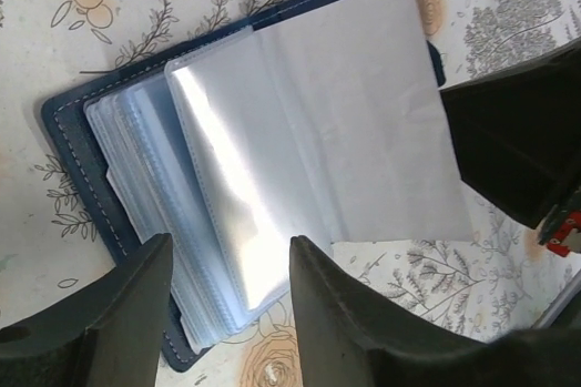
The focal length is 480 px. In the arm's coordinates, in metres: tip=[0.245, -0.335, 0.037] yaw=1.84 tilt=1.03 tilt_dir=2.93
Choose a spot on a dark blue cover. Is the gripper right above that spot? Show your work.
Dark blue cover: pixel (61, 112)
Going straight down, the gripper lands at: (212, 240)
Gap right in the image ≈ -0.044 m
Gap up in the image ≈ 0.040 m
Image right, in the arm's axes = (cos(yaw), sin(yaw)) = (cos(1.84), sin(1.84)) = (-0.266, 0.964)
Image up, in the arm's axes = (-sin(yaw), cos(yaw)) = (-0.964, -0.266)
Move = gap right × image right + gap up × image up = -0.044 × (-0.266, 0.964) + 0.040 × (-0.964, -0.266) = (-0.027, -0.053) m
Target = tip + move = (0.245, -0.335) + (-0.027, -0.053) = (0.218, -0.388) m
Length of the move = √((-0.027)² + (-0.053)²) = 0.059 m
Lined up (within 0.02 m)? 0.059 ≥ 0.02, so no
